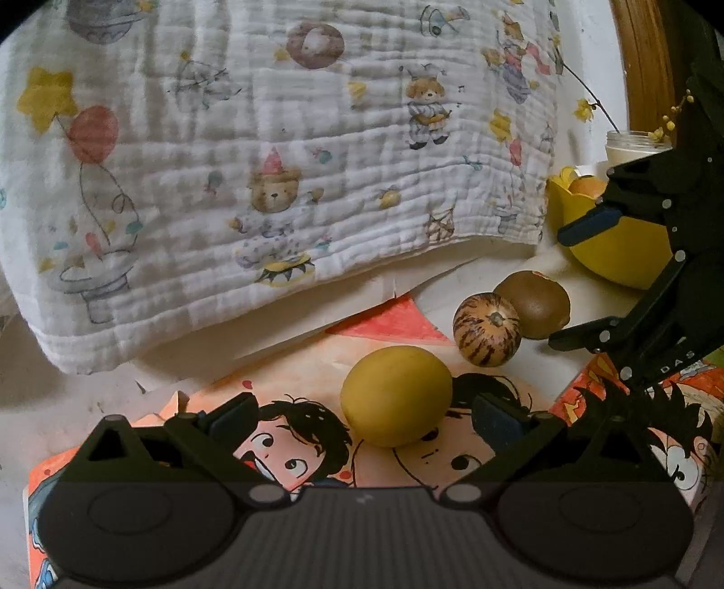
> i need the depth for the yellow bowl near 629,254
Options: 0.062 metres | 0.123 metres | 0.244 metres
0.244 metres
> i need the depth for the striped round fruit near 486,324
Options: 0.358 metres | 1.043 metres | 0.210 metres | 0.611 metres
0.210 metres
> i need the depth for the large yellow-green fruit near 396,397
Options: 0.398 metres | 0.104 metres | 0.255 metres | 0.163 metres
0.163 metres
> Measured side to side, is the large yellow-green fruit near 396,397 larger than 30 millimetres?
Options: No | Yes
Yes
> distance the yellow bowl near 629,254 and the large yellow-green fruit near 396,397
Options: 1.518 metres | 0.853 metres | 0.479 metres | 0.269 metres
0.269 metres
